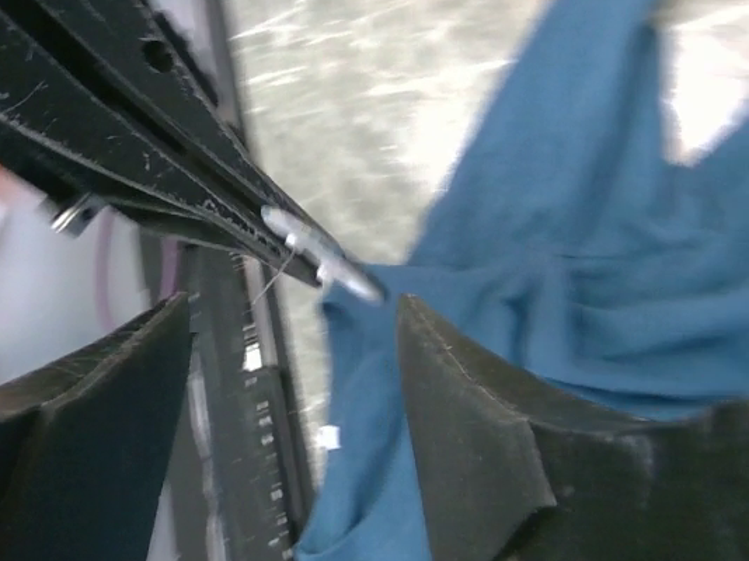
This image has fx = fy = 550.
Straight-line range from the fingertips to the clothing @ column 588, row 257: 20 cm.
